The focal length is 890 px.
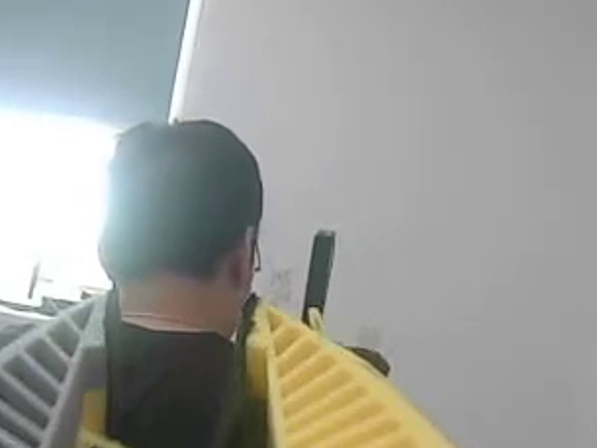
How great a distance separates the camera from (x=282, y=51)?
75.97 inches

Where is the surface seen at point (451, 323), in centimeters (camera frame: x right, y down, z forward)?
(29.4, 19.1, 179.4)

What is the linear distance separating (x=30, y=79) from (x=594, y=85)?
1240 millimetres

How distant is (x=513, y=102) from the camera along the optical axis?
6.049ft

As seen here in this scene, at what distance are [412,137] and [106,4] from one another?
785mm

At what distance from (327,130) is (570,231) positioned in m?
0.514

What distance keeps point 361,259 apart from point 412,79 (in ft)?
1.292

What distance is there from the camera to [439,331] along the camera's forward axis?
179.5 centimetres

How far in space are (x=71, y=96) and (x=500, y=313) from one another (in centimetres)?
105.0

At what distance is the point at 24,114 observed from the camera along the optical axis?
2.030m

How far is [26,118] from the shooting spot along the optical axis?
2032mm

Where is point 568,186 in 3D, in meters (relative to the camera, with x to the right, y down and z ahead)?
(0.523, -0.076, 1.801)

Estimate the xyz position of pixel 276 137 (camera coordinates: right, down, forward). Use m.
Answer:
(-0.045, -0.184, 1.902)

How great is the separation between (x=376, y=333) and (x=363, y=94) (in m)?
0.496

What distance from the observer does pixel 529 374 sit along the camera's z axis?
1.756 meters

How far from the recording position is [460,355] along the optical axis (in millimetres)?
1781

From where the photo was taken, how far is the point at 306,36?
192.8 centimetres

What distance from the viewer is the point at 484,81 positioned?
1.859 metres
